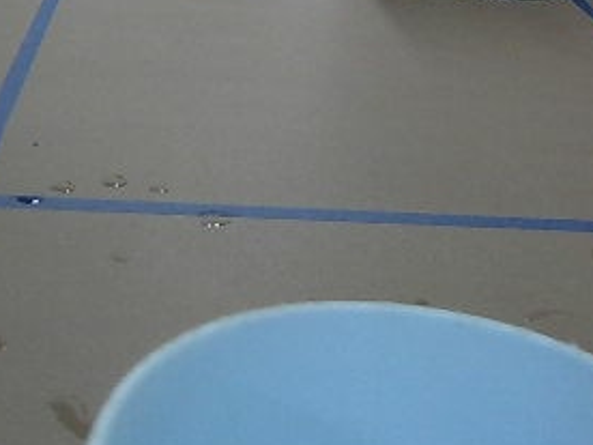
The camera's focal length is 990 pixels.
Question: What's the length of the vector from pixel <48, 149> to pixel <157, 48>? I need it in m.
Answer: around 0.163 m

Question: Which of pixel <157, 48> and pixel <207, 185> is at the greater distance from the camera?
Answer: pixel <157, 48>

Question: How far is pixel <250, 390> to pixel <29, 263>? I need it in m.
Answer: around 0.194 m

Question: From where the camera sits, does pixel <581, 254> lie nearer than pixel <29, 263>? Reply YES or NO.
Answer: NO

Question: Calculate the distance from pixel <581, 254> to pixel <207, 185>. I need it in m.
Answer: around 0.152 m

